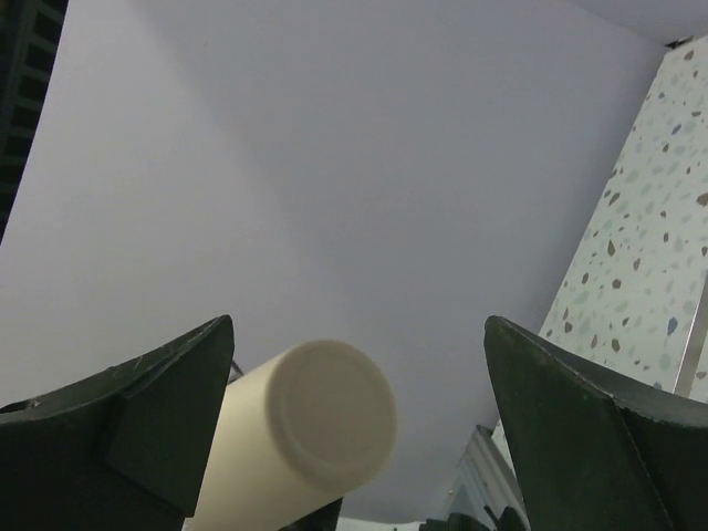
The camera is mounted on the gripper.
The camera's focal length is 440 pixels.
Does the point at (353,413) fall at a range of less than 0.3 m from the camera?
Yep.

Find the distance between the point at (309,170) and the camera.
Approximately 0.732 m.

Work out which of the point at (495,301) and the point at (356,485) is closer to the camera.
The point at (356,485).

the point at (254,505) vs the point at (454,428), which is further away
The point at (454,428).

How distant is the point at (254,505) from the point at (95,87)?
Approximately 0.768 m.

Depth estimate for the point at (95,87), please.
Approximately 0.701 m.

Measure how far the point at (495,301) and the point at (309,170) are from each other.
Approximately 0.398 m.

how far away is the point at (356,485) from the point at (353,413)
Approximately 0.026 m.

